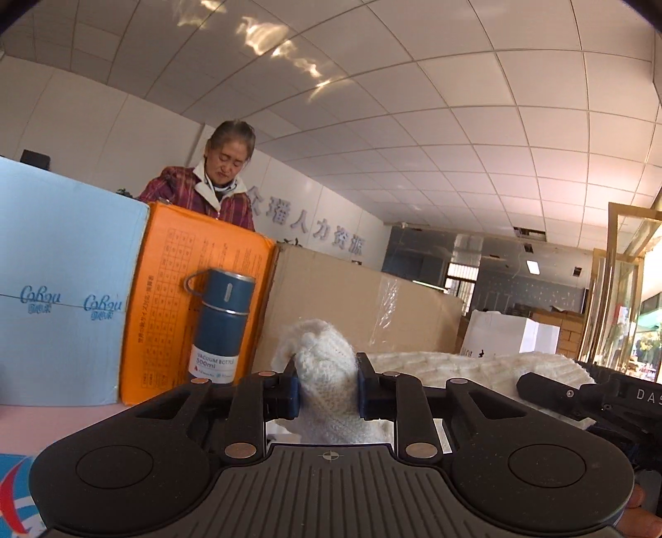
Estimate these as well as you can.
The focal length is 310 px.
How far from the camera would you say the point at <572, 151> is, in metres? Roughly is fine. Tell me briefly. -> From where the picture was taken, the point at <572, 151> is about 2.39 metres away.
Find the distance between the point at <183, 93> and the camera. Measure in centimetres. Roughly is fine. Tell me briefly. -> The distance between the lens and the point at <183, 93> is 306 centimetres.
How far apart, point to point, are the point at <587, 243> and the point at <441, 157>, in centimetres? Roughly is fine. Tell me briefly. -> distance from the point at <587, 243> to the point at <441, 157> is roughly 327 centimetres
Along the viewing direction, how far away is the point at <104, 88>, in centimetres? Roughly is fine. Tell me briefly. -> The estimated depth of the point at <104, 88> from the camera is 234 centimetres.
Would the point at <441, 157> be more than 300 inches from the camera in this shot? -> nope
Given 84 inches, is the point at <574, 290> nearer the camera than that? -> nope
